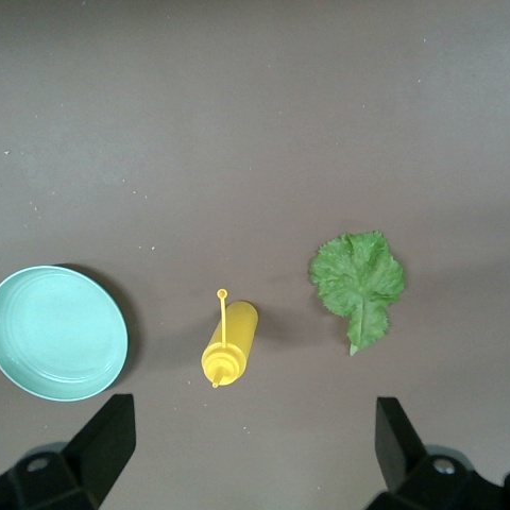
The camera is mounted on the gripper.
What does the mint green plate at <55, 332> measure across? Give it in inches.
7.8

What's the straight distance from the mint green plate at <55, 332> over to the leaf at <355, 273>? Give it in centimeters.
42.7

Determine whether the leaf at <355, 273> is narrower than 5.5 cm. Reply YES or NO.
NO.

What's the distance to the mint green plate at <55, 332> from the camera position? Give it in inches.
22.7

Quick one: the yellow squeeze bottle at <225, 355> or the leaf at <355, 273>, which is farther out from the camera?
leaf

